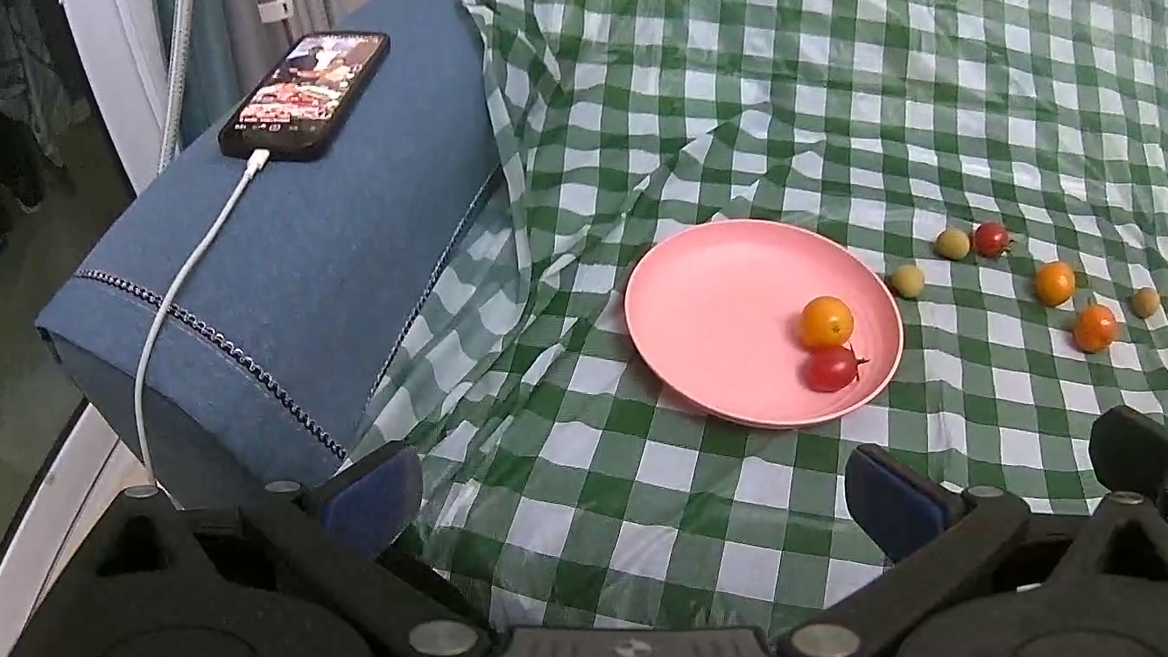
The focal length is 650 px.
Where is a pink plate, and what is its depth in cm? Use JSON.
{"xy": [707, 309], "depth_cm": 47.2}
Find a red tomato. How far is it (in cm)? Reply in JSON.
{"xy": [831, 369], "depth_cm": 41.2}
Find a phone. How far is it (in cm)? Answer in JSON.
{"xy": [306, 95], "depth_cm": 37.5}
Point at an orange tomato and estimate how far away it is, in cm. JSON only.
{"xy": [826, 320], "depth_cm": 43.1}
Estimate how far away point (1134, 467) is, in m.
0.108
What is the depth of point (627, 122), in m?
0.638
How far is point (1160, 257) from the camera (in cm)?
51.1
